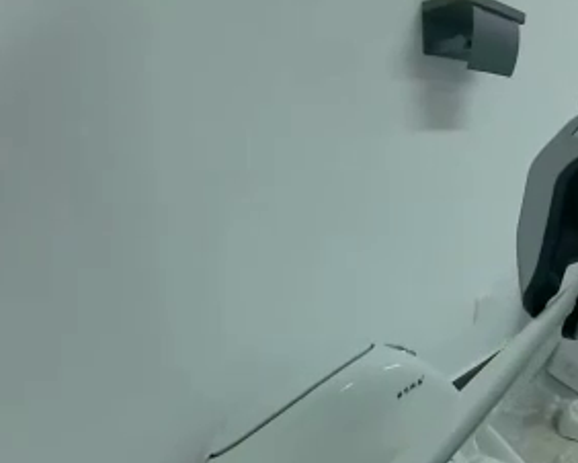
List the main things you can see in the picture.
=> Pale wall, dark wall-mounted holder, grey-and-black rounded object, glossy white casing, white bar
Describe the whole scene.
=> A plain, pale wall with a greenish tint fills most of the view, and a dark fixture is mounted on it near the top right. A rounded grey-and-black object is cut off by the right edge. A glossy white casing and a long white bar are at the bottom.
From the camera's point of view, which is nearer: the point at pixel (351, 402) or the surface at (462, 60)?
=> the point at pixel (351, 402)
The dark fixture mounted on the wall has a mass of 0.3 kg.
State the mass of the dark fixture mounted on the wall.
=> The dark fixture on the wall has a mass of 0.3 kg.
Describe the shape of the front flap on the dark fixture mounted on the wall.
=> It is a roughly rectangular plate that curves gently.
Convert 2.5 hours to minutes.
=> 150 minutes
Estimate, in the real 3D scene, the distance from the surface at (210, 150) to the point at pixel (351, 402). Use meters.
=> 0.409 meters
